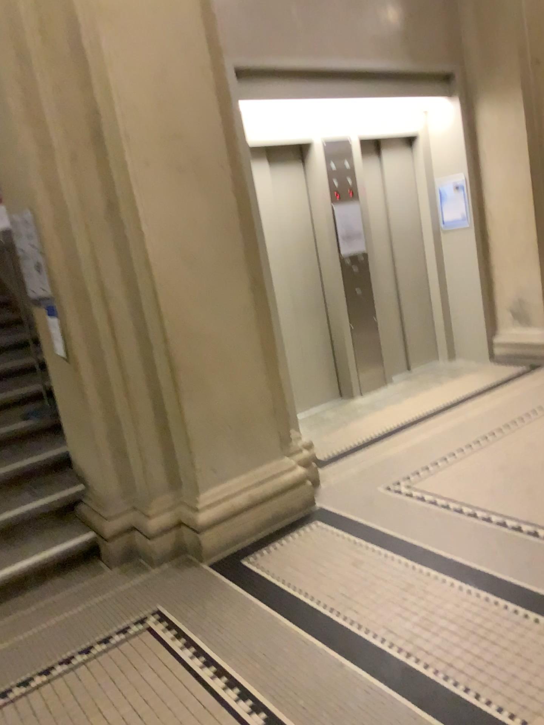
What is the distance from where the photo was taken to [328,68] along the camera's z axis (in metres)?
4.51

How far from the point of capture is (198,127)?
9.53ft

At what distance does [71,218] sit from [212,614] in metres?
1.92

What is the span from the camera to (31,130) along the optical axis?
2826 mm

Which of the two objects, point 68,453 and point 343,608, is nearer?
point 343,608

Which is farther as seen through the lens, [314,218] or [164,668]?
[314,218]

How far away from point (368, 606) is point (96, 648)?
1.10 m

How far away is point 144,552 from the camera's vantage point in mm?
3004

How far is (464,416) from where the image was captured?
421 cm

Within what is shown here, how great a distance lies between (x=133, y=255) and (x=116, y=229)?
144mm

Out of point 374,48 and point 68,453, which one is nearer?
point 68,453

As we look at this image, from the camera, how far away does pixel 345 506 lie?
3.20m

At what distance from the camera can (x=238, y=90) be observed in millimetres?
4117

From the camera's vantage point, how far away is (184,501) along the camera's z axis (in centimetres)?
298

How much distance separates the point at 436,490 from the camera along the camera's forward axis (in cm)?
319

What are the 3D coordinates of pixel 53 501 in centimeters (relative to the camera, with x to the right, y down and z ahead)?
(-120, 81, 331)

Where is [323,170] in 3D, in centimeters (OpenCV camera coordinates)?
(43, -153, 495)

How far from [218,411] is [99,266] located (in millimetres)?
921

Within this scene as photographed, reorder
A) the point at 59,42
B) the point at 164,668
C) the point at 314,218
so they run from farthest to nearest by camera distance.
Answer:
the point at 314,218
the point at 59,42
the point at 164,668

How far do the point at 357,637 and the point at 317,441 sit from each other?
6.94 feet

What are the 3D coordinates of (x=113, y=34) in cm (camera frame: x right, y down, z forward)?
(-70, -144, 267)

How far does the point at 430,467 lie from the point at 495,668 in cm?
164

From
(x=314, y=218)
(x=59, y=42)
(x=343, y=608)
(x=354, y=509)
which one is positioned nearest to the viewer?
(x=343, y=608)
